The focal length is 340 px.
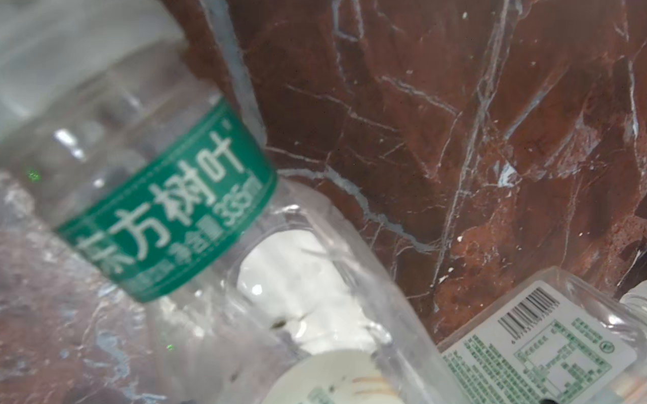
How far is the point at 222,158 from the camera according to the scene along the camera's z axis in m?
0.063

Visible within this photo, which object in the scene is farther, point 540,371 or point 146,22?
point 540,371

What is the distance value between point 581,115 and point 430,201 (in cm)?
8.1

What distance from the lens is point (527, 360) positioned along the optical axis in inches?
5.47

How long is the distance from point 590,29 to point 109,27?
16.0 cm

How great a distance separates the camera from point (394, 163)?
12.4cm

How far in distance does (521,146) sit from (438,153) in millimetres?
42

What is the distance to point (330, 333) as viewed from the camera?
69mm

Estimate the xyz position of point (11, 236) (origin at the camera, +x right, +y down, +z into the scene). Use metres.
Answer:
(-0.080, 0.009, 0.099)

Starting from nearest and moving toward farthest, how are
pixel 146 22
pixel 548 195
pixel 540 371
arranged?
pixel 146 22 < pixel 540 371 < pixel 548 195

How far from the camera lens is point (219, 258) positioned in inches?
2.54

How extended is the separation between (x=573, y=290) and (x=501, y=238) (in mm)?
42

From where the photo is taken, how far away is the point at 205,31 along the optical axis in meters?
0.094

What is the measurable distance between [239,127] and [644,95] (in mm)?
193

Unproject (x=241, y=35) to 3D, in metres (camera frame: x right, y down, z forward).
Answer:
(-0.021, -0.041, 0.096)

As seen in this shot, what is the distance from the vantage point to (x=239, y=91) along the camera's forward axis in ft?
0.332

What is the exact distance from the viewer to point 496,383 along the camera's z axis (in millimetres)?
140

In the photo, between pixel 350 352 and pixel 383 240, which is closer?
pixel 350 352

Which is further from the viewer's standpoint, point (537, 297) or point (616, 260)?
point (616, 260)

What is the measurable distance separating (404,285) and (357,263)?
0.085 metres

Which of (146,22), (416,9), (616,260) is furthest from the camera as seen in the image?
(616,260)

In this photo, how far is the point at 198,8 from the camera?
0.302 ft

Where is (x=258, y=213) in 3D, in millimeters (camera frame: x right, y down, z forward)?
(-12, 2, 67)
